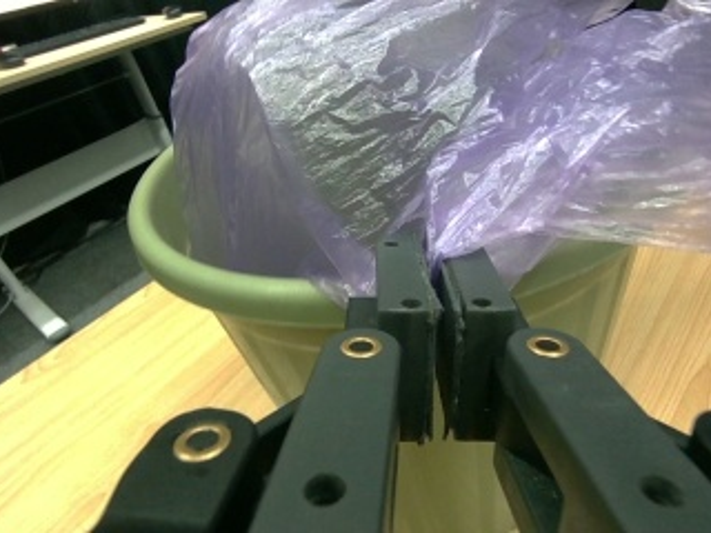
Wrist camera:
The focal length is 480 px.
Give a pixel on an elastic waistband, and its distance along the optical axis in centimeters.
No elastic waistband in view, so I can't say.
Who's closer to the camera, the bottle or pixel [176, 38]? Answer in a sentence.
No bottle in view, so I can't say.
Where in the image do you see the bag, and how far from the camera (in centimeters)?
[583, 143], 12 cm
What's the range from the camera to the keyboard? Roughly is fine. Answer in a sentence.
That's 158 cm.
